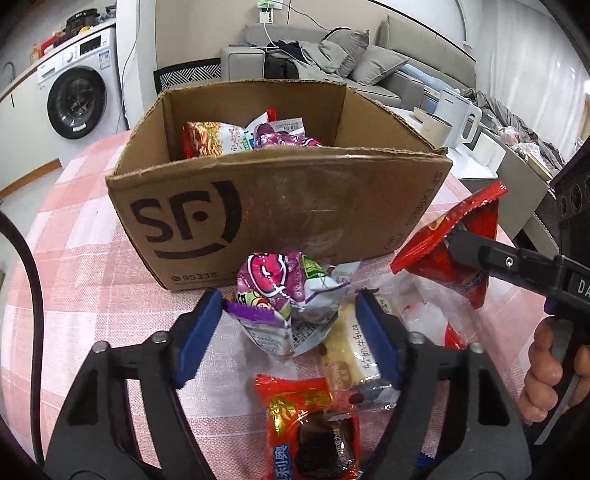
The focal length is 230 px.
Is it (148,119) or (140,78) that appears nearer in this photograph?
(148,119)

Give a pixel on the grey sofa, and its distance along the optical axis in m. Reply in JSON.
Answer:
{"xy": [403, 88], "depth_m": 1.526}

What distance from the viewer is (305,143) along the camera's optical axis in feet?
0.70

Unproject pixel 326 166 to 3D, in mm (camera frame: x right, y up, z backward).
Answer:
(21, 37, -124)

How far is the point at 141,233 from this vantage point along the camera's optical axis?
0.12 metres

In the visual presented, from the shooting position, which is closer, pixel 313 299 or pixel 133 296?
pixel 313 299

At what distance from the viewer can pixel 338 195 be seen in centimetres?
14.5

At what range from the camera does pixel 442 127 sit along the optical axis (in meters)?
0.56

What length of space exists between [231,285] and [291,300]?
0.315ft

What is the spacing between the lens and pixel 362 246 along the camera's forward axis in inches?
8.03

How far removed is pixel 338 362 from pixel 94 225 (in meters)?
0.33

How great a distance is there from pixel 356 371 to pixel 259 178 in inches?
5.36

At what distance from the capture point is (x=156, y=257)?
146 millimetres

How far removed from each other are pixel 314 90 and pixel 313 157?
0.675 feet

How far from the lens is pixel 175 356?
0.206 ft

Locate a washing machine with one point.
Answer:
(79, 98)

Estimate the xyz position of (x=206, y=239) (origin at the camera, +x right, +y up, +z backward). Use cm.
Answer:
(-5.5, -0.6, -14.6)

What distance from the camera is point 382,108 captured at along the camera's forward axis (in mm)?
209

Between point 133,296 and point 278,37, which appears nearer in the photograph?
point 133,296
